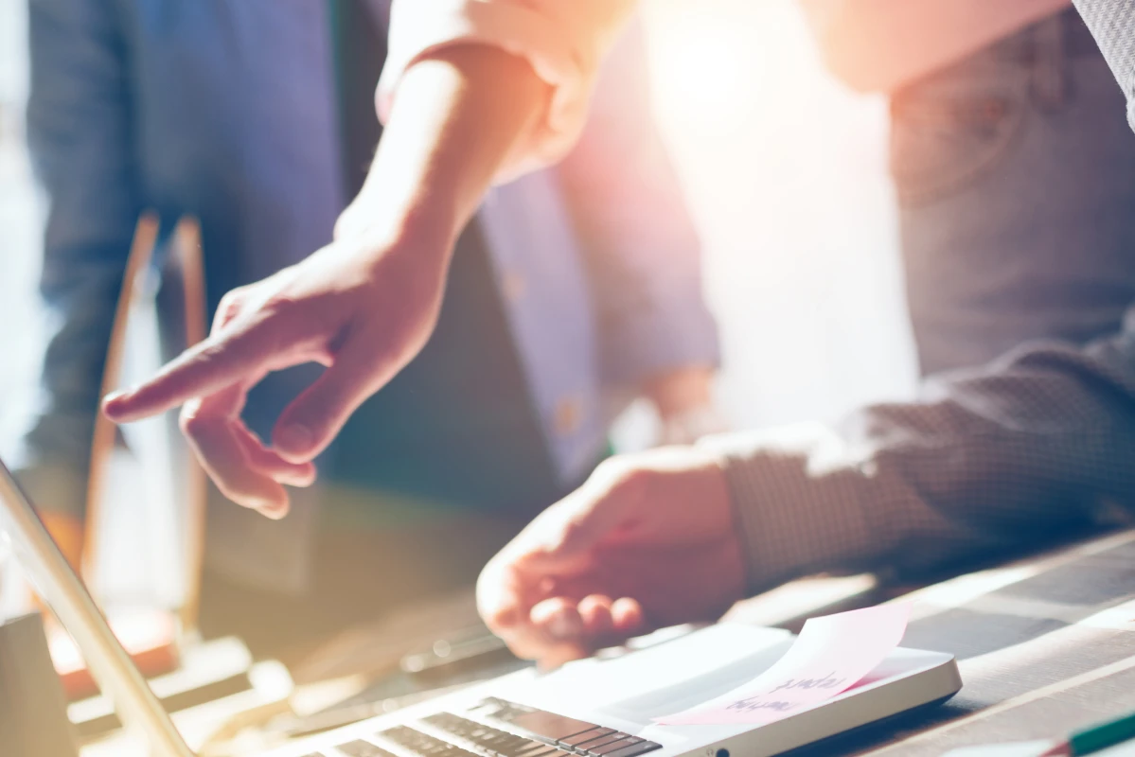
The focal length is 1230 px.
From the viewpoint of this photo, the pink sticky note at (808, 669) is 44 cm away.
